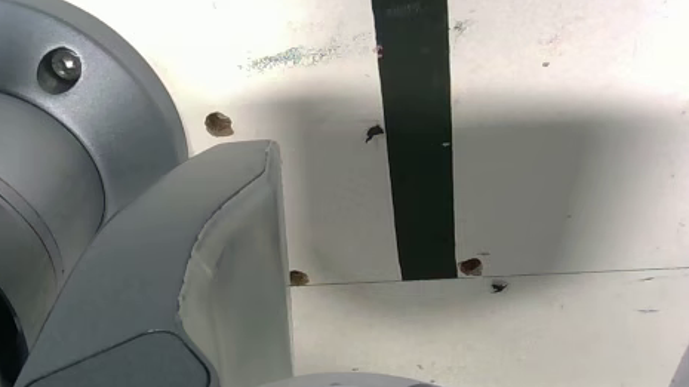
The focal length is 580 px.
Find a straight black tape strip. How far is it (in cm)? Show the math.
Pixel: (414, 65)
Opposite edges: (377, 62), (450, 58)
Span in pixels = √((450 - 377)² + (62 - 58)²) = 73 px
Real span ≈ 2.0 cm
Distance from the camera = focal length × real span / span in pixels = 580 × 2.0 / 73 = 15.9 cm
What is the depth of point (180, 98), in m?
0.183
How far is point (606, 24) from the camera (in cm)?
15.4
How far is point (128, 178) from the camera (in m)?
0.181
